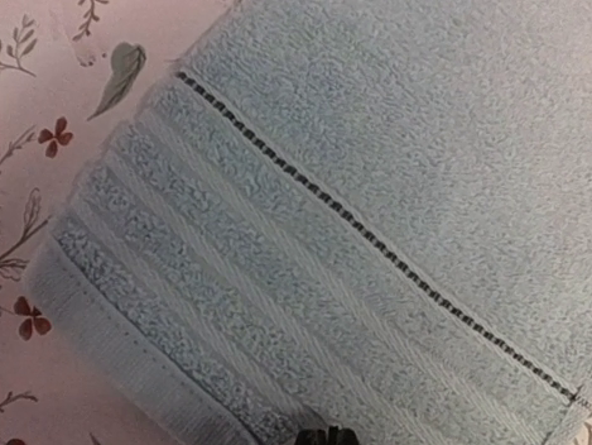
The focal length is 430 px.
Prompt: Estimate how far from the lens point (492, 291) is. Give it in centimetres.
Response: ~10.3 cm.

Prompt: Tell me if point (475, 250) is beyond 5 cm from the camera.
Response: Yes.

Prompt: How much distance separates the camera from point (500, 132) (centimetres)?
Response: ~11.2 cm.

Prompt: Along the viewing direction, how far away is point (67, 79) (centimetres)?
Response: ~12.4 cm.

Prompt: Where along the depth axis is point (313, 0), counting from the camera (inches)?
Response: ~4.8 in.

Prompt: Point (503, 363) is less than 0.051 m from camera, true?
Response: No.

